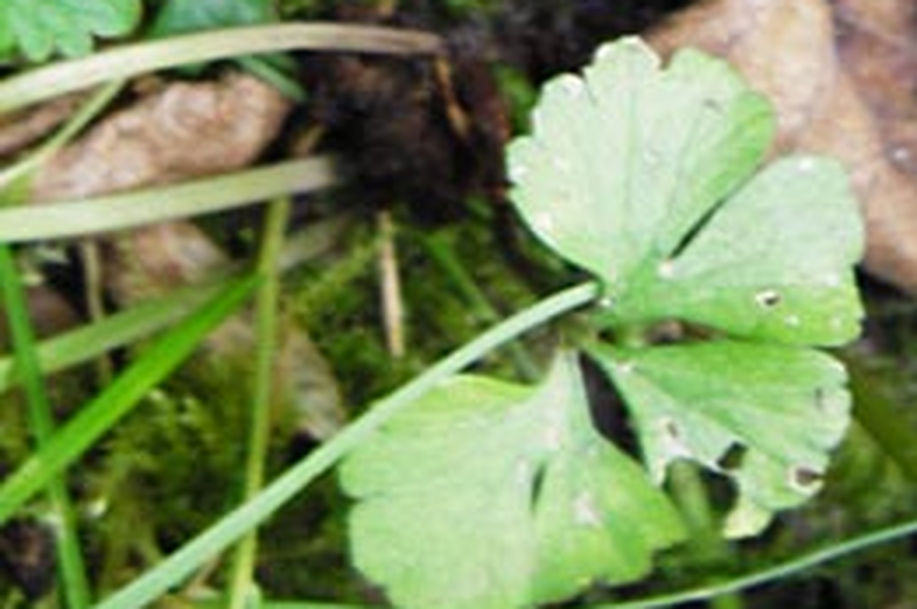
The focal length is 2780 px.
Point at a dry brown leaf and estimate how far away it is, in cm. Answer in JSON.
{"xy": [180, 246], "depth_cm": 18.5}
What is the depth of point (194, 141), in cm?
18.5
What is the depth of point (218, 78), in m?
0.186
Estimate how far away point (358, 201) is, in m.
0.188
